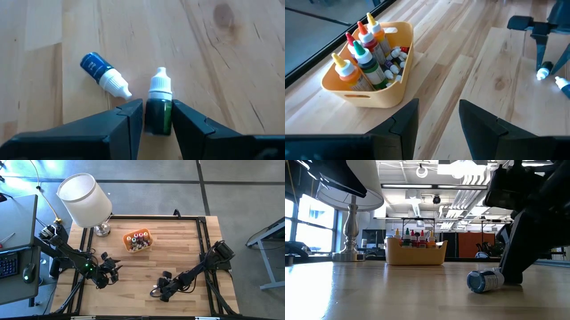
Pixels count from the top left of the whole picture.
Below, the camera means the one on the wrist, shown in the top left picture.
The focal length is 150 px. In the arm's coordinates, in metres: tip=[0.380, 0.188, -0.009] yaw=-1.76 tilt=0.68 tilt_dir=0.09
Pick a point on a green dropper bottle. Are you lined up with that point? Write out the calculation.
Green dropper bottle: at (159, 109)
Spot straight below the gripper: (158, 105)
Offset right in the image ≈ 0.002 m
Offset up in the image ≈ -0.005 m
Image right, in the arm's axes = (cos(yaw), sin(yaw)) = (cos(-1.76), sin(-1.76)) = (-0.188, -0.982)
Image up, in the arm's axes = (-sin(yaw), cos(yaw)) = (0.982, -0.188)
Move = offset right × image right + offset up × image up = 0.002 × (-0.188, -0.982) + (-0.005) × (0.982, -0.188) = (-0.005, -0.001) m
Target = tip + move = (0.380, 0.188) + (-0.005, -0.001) = (0.375, 0.187) m
Length of the move = √((-0.005)² + (-0.001)²) = 0.005 m
Lined up (within 0.02 m)? 0.005 < 0.02, so yes
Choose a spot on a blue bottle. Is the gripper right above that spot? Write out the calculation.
Blue bottle: at (99, 70)
Spot straight below the gripper: (158, 105)
Offset right in the image ≈ -0.042 m
Offset up in the image ≈ 0.024 m
Image right, in the arm's axes = (cos(yaw), sin(yaw)) = (cos(-1.76), sin(-1.76)) = (-0.188, -0.982)
Image up, in the arm's axes = (-sin(yaw), cos(yaw)) = (0.982, -0.188)
Move = offset right × image right + offset up × image up = -0.042 × (-0.188, -0.982) + 0.024 × (0.982, -0.188) = (0.031, 0.037) m
Target = tip + move = (0.380, 0.188) + (0.031, 0.037) = (0.411, 0.225) m
Length of the move = √(0.031² + 0.037²) = 0.048 m
Lined up (within 0.02 m)? 0.048 ≥ 0.02, so no
